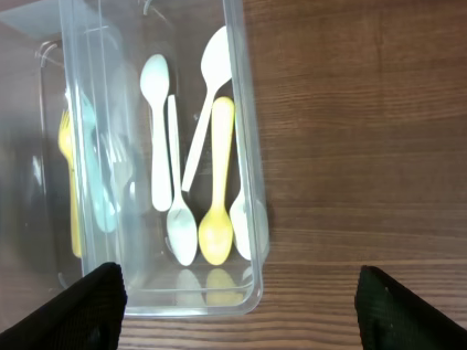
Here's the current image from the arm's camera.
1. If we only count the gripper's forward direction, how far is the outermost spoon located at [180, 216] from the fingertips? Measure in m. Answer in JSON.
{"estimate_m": 0.22}
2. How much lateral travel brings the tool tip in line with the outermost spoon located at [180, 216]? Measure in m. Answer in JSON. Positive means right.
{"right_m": -0.06}
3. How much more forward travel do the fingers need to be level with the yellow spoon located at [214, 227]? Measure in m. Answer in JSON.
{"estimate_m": 0.21}
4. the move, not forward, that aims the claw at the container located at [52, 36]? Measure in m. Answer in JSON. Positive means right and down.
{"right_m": -0.21, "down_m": -0.02}
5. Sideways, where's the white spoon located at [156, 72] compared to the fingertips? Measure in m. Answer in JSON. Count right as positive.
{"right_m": -0.09}
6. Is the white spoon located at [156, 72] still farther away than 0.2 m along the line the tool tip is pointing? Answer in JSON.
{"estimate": true}
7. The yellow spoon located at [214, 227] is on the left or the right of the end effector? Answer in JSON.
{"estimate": "left"}
